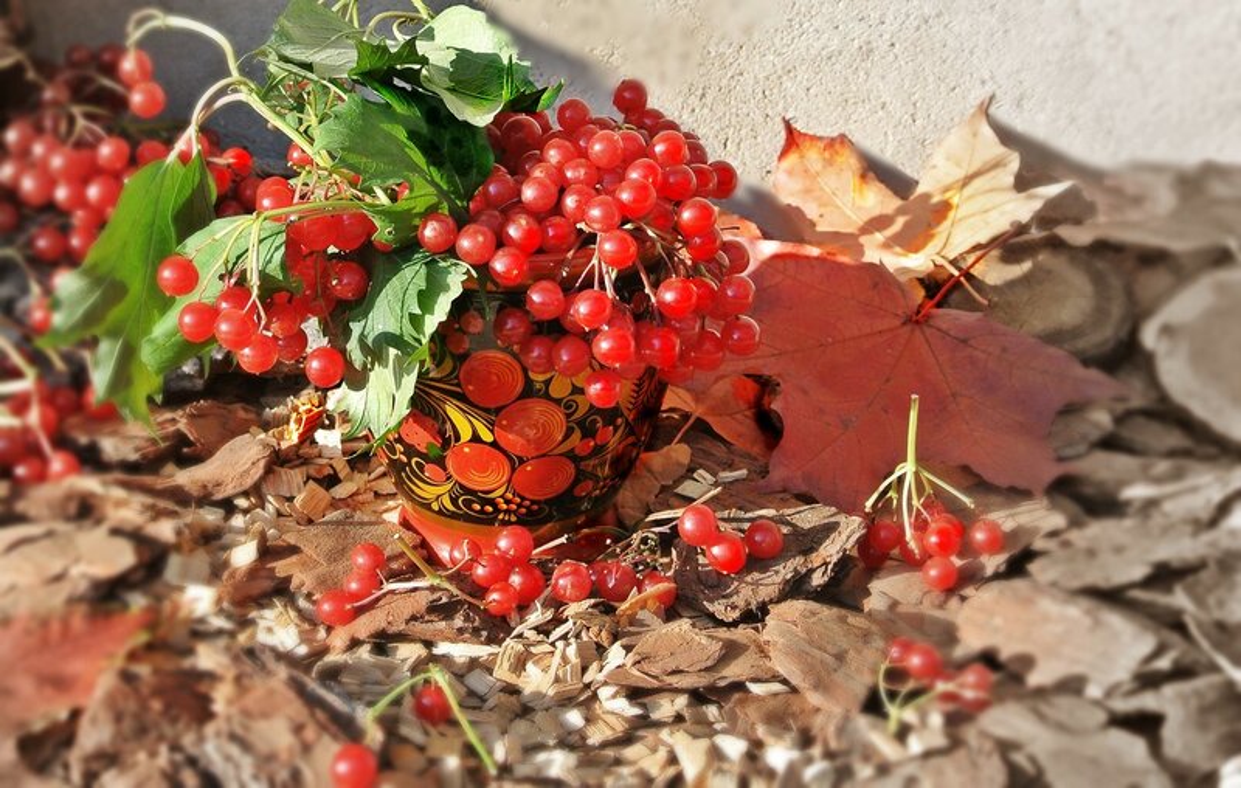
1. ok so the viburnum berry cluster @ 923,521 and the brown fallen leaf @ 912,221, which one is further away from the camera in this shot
the brown fallen leaf
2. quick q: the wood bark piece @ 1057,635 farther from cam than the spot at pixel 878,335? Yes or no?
no
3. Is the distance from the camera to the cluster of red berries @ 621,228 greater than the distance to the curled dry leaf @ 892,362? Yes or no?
no
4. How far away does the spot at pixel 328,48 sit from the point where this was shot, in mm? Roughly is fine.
approximately 401 millimetres
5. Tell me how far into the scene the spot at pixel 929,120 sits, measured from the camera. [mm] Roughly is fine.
approximately 490 millimetres
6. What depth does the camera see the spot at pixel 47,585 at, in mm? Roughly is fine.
approximately 317 millimetres
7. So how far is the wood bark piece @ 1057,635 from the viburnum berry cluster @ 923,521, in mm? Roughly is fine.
approximately 96 millimetres
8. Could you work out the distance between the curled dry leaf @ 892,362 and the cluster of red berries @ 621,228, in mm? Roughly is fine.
approximately 110 millimetres
